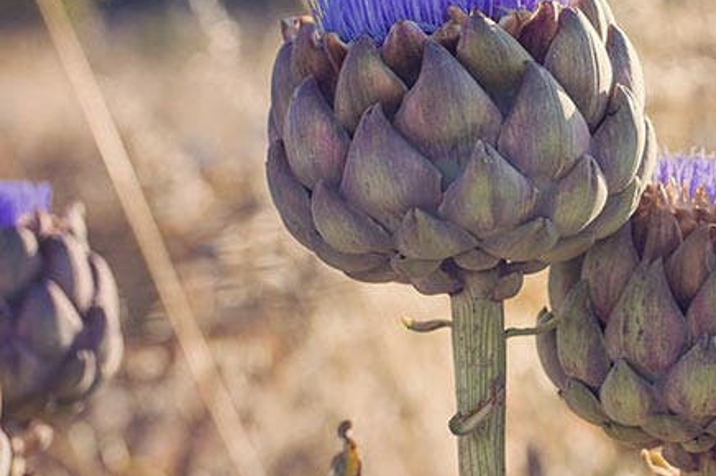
Give the depth of the blooming artichoke located at x=457, y=122 relative to the camera. Reply in plain English.
Answer:
Looks like 58.7 cm.
